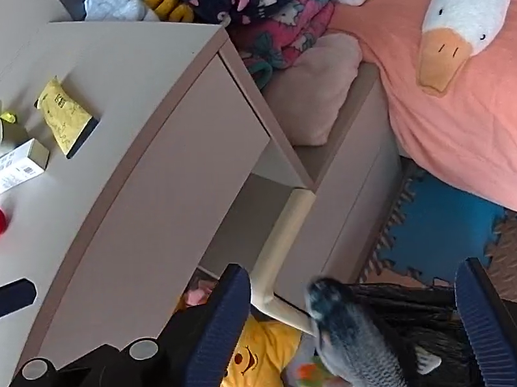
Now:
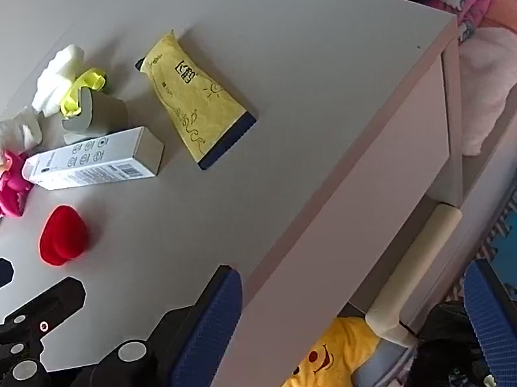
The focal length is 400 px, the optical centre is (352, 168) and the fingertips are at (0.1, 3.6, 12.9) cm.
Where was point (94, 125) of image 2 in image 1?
[5, 141]
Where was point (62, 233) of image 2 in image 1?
out of view
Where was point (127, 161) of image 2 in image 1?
[26, 162]
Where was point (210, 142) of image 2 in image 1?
[72, 140]
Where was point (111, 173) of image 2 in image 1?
[17, 175]
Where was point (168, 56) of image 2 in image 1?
[51, 93]
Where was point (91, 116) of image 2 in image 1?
[2, 136]
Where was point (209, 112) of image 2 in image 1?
[72, 123]
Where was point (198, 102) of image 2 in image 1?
[66, 118]
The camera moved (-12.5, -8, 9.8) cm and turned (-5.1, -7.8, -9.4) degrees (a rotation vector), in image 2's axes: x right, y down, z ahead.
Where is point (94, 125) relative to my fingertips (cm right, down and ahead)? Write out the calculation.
In image 1: (5, 141)
Lens distortion: too large to triangulate
Depth ≈ 23.8 cm
Right of the camera ≈ -18.1 cm
Down from the camera ≈ -3.0 cm
Offset = (right, down, depth) − fingertips = (-18.1, -3.0, 23.8) − (0.1, 3.6, 12.9) = (-18.2, -6.6, 10.9) cm
If I closed now, would that point be between the fingertips? no
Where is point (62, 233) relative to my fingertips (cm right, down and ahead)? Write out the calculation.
In image 1: out of view, so can't triangulate
Depth ≈ 22.9 cm
Right of the camera ≈ -20.8 cm
Down from the camera ≈ 4.7 cm
Offset = (right, down, depth) − fingertips = (-20.8, 4.7, 22.9) − (0.1, 3.6, 12.9) = (-20.9, 1.1, 10.0) cm
If I closed now, would that point be between the fingertips? no
